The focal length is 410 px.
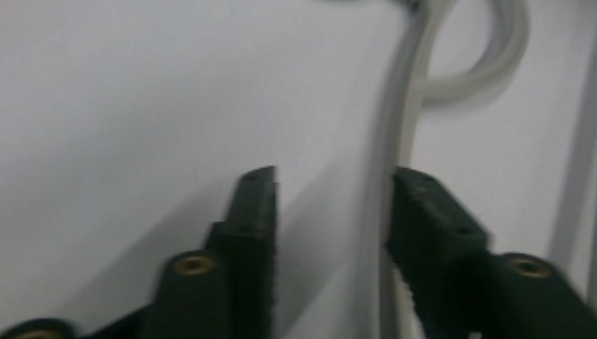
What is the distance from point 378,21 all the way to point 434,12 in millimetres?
31

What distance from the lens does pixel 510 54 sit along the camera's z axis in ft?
0.623

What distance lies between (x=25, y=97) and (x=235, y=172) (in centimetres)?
7.3

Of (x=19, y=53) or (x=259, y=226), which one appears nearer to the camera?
(x=259, y=226)

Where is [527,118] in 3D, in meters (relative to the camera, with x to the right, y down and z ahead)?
(0.101, -0.023, 0.177)

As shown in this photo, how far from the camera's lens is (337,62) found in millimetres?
166

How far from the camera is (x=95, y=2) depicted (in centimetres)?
15.4

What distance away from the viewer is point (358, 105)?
159 millimetres

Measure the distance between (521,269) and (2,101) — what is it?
0.502ft

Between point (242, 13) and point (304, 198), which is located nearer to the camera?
point (304, 198)

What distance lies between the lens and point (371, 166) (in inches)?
5.87

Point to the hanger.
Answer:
[408, 110]

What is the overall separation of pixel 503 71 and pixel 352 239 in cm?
11.1

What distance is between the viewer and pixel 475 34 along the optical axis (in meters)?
0.193

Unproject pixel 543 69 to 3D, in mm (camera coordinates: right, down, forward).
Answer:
(118, -48, 194)

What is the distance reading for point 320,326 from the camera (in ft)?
0.400

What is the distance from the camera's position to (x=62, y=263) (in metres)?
0.114

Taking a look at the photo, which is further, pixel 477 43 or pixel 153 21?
pixel 477 43
